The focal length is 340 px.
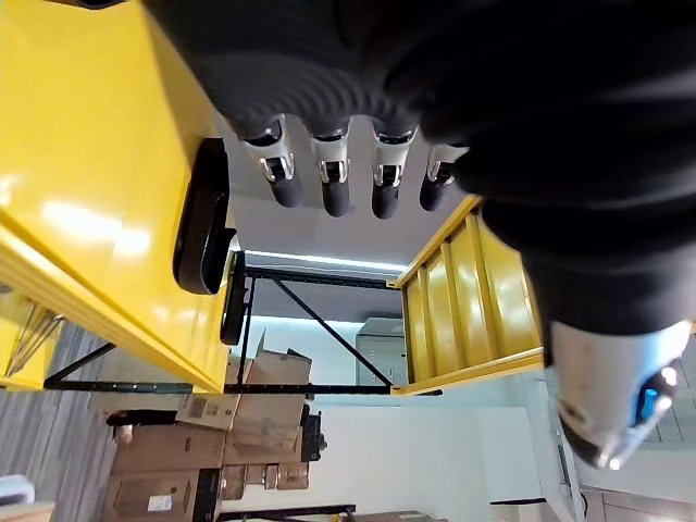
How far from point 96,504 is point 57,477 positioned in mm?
438

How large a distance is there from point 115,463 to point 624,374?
2278 millimetres

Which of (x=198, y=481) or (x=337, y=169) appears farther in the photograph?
(x=198, y=481)

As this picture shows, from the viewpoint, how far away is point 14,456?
3.552ft

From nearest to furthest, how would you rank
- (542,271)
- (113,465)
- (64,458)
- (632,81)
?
(632,81) → (542,271) → (64,458) → (113,465)

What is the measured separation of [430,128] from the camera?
0.081 metres

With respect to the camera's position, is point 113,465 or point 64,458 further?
point 113,465

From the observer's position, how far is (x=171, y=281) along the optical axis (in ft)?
1.594

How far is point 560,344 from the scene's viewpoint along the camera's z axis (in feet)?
0.410

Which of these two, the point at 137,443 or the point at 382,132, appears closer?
the point at 382,132

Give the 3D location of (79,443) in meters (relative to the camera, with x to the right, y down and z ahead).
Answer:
(-1.191, 0.708, 1.481)

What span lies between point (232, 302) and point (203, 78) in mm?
921

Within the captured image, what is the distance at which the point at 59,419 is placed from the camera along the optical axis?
4.354 feet

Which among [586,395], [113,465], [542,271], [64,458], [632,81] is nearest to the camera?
[632,81]

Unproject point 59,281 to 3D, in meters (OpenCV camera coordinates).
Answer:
(-0.217, 0.000, 0.252)

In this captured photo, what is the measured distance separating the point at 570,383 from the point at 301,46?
0.514ft

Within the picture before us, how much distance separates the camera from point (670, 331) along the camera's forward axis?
0.121 meters

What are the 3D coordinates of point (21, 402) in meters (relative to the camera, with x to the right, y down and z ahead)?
(-1.093, 0.403, 1.112)

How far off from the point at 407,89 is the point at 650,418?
17.2 cm

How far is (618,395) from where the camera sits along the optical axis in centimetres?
13.5

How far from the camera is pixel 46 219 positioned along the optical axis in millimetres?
230

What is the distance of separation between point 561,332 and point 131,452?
2.239 m

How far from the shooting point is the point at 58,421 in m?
1.320
